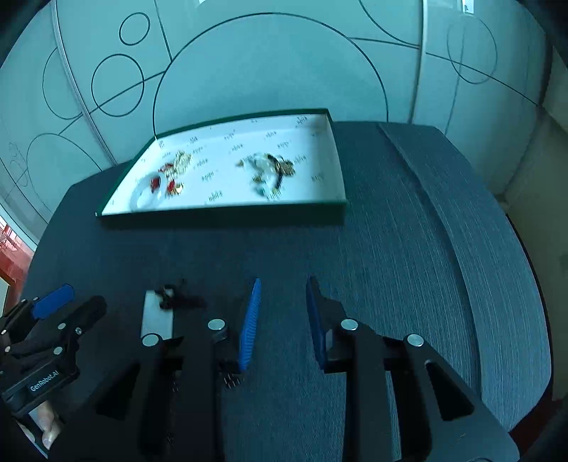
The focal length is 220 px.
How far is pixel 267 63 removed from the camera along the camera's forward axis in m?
0.291

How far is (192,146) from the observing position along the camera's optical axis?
0.343m

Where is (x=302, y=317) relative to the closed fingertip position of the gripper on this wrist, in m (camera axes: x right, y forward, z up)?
(0.013, 0.030, -0.031)

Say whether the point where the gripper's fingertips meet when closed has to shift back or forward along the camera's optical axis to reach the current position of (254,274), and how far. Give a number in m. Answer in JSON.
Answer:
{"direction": "forward", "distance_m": 0.058}

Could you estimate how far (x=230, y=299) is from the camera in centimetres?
17.5

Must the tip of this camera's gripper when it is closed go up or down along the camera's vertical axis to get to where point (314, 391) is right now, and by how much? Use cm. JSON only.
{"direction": "down", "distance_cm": 7.7}

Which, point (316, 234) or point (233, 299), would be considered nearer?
point (233, 299)

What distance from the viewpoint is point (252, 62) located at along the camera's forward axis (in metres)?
0.287

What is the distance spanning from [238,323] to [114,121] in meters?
0.520

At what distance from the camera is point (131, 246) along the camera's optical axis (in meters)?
0.223

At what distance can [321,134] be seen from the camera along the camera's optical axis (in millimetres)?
311

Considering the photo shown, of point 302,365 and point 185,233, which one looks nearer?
point 302,365

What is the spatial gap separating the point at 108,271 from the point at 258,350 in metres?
0.212

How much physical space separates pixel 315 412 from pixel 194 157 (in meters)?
0.359

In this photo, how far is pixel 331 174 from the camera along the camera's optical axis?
0.252 m

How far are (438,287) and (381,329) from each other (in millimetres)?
69

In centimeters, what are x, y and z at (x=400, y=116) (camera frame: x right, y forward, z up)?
(24.3, 36.7, 23.8)

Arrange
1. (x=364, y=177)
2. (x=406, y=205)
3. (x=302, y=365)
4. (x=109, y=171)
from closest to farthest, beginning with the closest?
(x=302, y=365), (x=406, y=205), (x=364, y=177), (x=109, y=171)

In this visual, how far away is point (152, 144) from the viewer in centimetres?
33.9

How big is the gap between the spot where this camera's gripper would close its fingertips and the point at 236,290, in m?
0.067

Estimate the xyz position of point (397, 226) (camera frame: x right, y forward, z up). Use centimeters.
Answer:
(11.4, 20.0, 0.4)

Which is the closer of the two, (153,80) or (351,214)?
(351,214)

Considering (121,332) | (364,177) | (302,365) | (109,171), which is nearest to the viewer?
(302,365)

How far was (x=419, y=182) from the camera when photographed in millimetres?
234

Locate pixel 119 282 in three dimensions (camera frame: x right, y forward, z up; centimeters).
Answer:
(-18.9, 19.3, -6.0)

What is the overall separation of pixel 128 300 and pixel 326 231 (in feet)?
0.718
